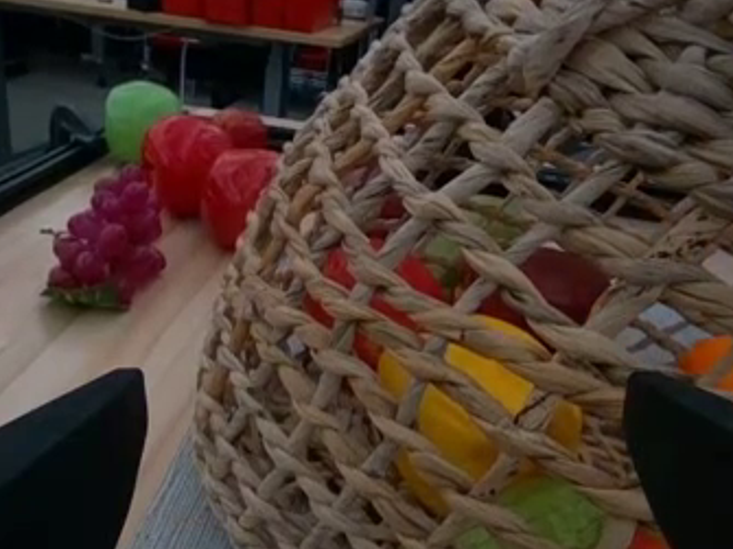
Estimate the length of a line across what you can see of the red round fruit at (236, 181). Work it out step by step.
Real size ≈ 6.7 cm
Edge pixels: (211, 228), (253, 152)
Size in pixels = √((253 − 211)² + (228 − 152)²) = 87 px
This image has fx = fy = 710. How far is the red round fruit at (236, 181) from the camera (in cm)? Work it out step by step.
Depth = focal length × real size ÷ size in pixels = 710 × 6.7 ÷ 87 = 54.7 cm
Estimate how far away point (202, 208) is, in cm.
55.9
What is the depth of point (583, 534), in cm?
16.8
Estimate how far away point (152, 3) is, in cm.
226.1
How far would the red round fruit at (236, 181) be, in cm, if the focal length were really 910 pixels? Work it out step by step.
Depth = focal length × real size ÷ size in pixels = 910 × 6.7 ÷ 87 = 70.1 cm
